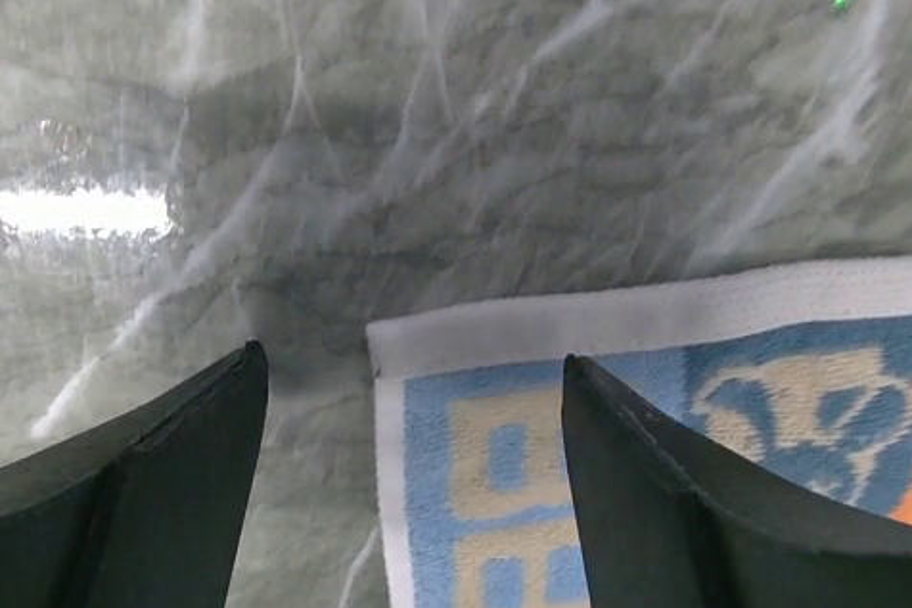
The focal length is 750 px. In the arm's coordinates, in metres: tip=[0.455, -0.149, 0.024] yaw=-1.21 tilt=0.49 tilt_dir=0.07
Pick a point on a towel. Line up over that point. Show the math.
Towel: at (790, 390)
Where the gripper would land: (407, 346)
Offset right in the picture: about 0.090 m
Offset up in the picture: about -0.018 m
Picture right, in the arm's axes = (cos(yaw), sin(yaw)) = (cos(-1.21), sin(-1.21)) = (0.353, -0.936)
Picture up, in the arm's axes = (-sin(yaw), cos(yaw)) = (0.936, 0.353)
Move = offset right * picture right + offset up * picture up = 0.090 * (0.353, -0.936) + (-0.018) * (0.936, 0.353) = (0.015, -0.091) m
Goal = tip + move = (0.455, -0.149) + (0.015, -0.091) = (0.470, -0.240) m
Length of the move = sqrt(0.015^2 + (-0.091)^2) = 0.092 m
Lined up already (within 0.02 m)? 0.092 >= 0.02, so no
